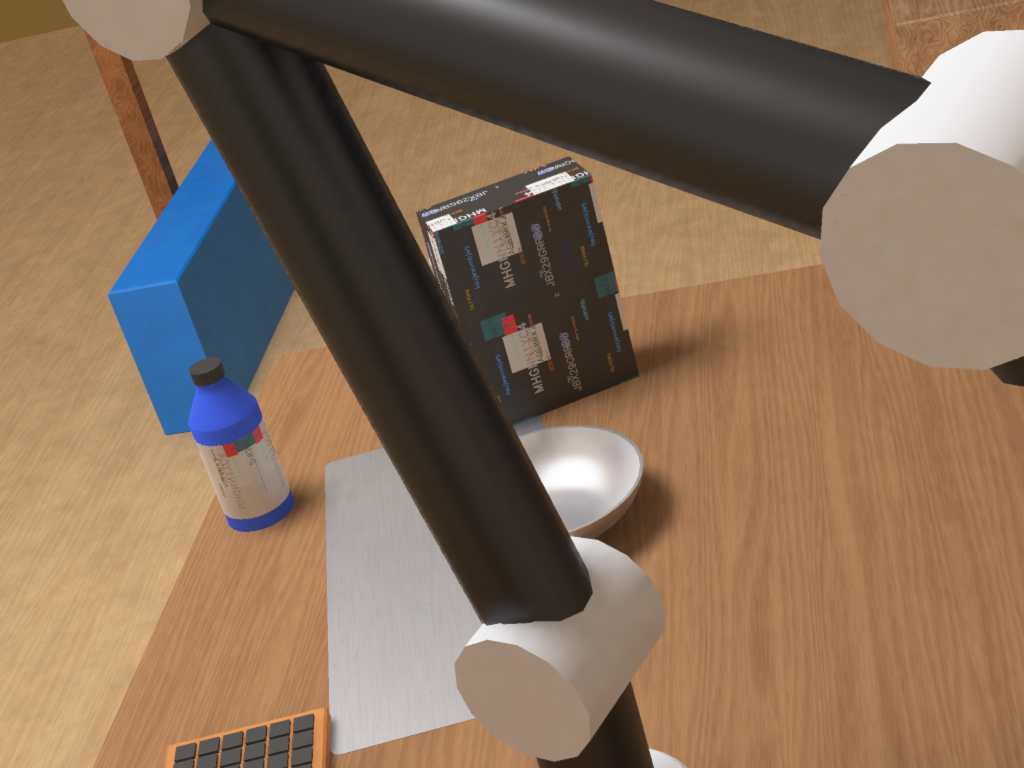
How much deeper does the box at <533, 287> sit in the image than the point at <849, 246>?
Roughly 93 centimeters.

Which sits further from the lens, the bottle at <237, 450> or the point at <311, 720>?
The bottle at <237, 450>.

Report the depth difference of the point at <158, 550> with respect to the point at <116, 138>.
Roughly -203 centimeters.

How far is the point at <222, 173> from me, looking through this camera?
Roughly 335 centimeters.

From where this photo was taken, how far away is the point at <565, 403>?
Roughly 160 centimeters.

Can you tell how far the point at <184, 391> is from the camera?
Roughly 304 centimeters.

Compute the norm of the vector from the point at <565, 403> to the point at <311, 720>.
Roughly 47 centimeters.

